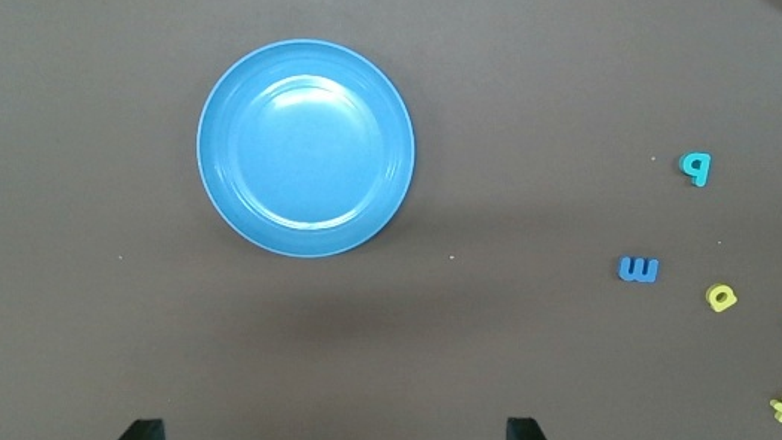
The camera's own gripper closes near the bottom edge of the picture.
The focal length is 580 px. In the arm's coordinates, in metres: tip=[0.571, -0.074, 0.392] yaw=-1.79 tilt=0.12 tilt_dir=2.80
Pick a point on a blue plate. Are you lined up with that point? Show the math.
Blue plate: at (304, 146)
Spot straight below the gripper: (369, 192)
Error right in the image: about -0.060 m
Error up in the image: about 0.044 m
Image right, in the arm's axes = (cos(yaw), sin(yaw)) = (cos(-1.79), sin(-1.79)) = (-0.217, -0.976)
Image up, in the arm's axes = (-sin(yaw), cos(yaw)) = (0.976, -0.217)
Move = error right * image right + error up * image up = -0.060 * (-0.217, -0.976) + 0.044 * (0.976, -0.217) = (0.056, 0.049) m
Target = tip + move = (0.571, -0.074) + (0.056, 0.049) = (0.627, -0.025) m
Length of the move = sqrt(0.056^2 + 0.049^2) = 0.074 m
Lined up (within 0.02 m)? 0.074 >= 0.02, so no
